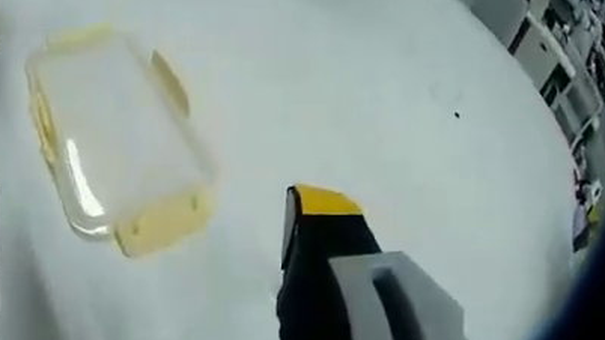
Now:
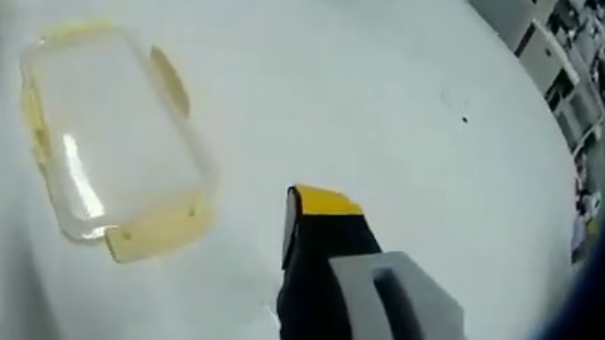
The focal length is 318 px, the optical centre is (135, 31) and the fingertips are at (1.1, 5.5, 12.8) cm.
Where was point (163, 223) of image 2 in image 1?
[168, 217]
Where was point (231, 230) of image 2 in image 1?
[232, 224]
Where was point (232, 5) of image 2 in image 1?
[228, 11]
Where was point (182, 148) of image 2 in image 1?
[183, 147]
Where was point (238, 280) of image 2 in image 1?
[239, 273]
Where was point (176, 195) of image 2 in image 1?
[177, 191]
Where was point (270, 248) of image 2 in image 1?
[271, 241]
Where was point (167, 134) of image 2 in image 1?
[168, 134]
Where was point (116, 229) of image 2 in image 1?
[125, 224]
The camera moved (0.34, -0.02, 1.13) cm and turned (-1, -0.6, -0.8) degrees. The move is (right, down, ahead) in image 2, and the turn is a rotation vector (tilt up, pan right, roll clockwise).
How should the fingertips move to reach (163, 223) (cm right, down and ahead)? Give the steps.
In image 1: (168, 217)
Lens distortion: too large to triangulate
Depth ≈ 17.2 cm
Right of the camera ≈ 1.7 cm
Down from the camera ≈ 12.0 cm
From the fingertips = (right, down, depth) - fingertips = (1.7, 12.0, 17.2) - (1.1, 5.5, 12.8) = (0.6, 6.5, 4.4) cm
Between the fingers? no
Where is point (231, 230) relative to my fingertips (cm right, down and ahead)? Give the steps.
In image 1: (232, 224)
Lens distortion: too large to triangulate
Depth ≈ 16.8 cm
Right of the camera ≈ 6.1 cm
Down from the camera ≈ 12.8 cm
From the fingertips = (right, down, depth) - fingertips = (6.1, 12.8, 16.8) - (1.1, 5.5, 12.8) = (5.0, 7.3, 4.0) cm
Between the fingers? no
